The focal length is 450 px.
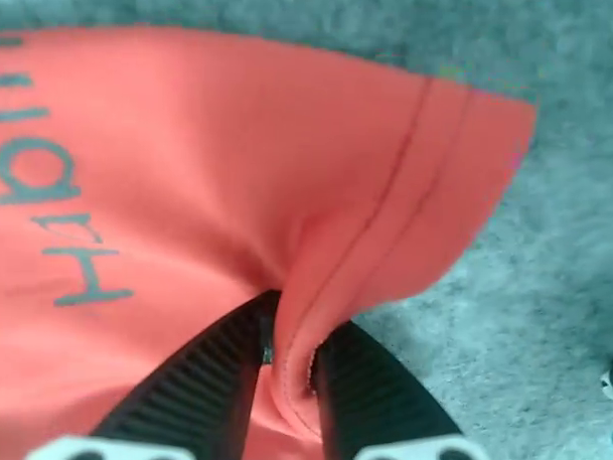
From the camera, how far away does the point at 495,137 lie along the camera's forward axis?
0.087 meters

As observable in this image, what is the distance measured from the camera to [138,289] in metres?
0.114

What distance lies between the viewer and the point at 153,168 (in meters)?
0.089

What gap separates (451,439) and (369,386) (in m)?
0.022

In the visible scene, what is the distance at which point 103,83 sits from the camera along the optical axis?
0.078 metres

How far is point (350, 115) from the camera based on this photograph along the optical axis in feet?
0.273

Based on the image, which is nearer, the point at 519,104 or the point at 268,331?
the point at 519,104

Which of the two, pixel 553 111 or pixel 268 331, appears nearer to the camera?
pixel 553 111

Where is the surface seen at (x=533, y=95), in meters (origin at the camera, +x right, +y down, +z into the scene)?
(0.043, -0.026, 0.086)

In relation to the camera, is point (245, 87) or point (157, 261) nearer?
point (245, 87)

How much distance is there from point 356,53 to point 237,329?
6.9 cm

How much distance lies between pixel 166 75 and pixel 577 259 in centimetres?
10.6

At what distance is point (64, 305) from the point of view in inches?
4.47

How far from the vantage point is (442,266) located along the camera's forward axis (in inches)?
4.46

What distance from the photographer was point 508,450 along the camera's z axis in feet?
0.636

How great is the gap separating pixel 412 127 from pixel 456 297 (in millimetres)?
60

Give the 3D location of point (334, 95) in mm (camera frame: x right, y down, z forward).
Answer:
(5, -24, 81)

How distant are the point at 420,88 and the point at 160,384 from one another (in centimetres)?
7.5

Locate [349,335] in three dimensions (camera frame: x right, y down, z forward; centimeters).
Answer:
(1.1, 2.6, 11.3)

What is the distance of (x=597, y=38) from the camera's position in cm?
7.9

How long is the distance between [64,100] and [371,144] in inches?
2.15
